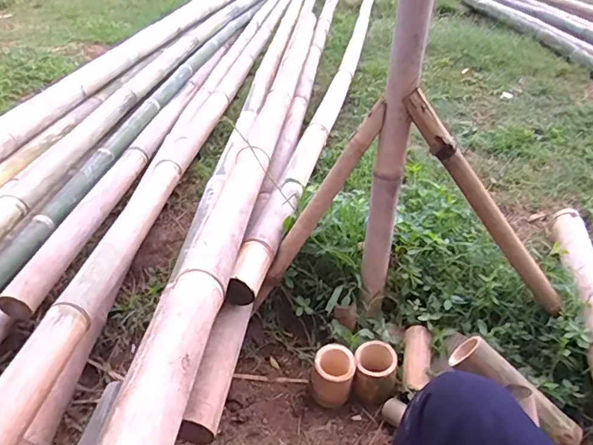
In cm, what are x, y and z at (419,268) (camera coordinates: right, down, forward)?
(27.4, 10.3, 104.2)

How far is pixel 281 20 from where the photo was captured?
2.678 metres

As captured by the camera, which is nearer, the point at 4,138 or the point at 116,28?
the point at 4,138

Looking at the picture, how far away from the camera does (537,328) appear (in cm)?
96.9

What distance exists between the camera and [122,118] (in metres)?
1.507

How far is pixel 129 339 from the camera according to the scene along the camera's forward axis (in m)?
1.042

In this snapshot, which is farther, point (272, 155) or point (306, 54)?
point (306, 54)

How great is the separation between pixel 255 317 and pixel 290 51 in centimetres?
145.5

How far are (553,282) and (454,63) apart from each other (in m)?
1.553

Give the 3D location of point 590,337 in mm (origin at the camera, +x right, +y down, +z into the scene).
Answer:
(556, 217, 870)

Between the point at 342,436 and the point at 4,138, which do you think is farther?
the point at 4,138

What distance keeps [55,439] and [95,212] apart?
0.522 m

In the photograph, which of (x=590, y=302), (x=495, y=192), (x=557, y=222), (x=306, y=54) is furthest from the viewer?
(x=306, y=54)

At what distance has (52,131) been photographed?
148.8 cm

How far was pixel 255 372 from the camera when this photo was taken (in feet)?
3.203

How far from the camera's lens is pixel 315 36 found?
2.349 meters

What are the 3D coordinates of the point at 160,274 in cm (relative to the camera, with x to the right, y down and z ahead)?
(-32.5, 12.6, 115.8)

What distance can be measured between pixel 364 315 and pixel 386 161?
34.3cm

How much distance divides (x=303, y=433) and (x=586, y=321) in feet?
1.938

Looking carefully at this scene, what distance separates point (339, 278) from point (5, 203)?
0.768m

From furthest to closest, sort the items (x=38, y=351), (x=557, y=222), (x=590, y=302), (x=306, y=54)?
1. (x=306, y=54)
2. (x=557, y=222)
3. (x=590, y=302)
4. (x=38, y=351)

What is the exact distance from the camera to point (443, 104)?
1.876 m

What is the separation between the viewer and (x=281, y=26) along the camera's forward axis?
2601 mm
